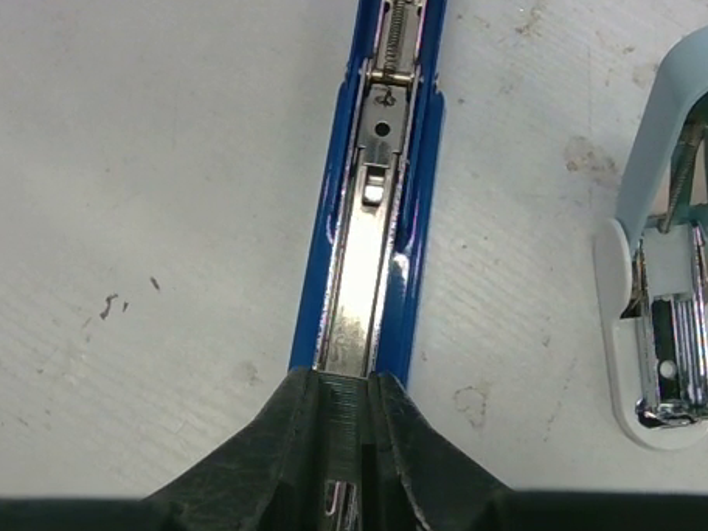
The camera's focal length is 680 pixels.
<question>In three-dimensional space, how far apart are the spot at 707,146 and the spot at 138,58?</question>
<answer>17cm</answer>
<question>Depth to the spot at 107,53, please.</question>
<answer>22cm</answer>
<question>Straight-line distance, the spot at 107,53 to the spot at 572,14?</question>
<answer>15cm</answer>
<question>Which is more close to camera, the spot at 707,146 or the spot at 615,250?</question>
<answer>The spot at 707,146</answer>
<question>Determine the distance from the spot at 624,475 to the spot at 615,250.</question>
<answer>7cm</answer>
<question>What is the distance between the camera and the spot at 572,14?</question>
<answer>21cm</answer>
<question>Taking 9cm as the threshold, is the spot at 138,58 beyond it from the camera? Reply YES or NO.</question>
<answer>YES</answer>
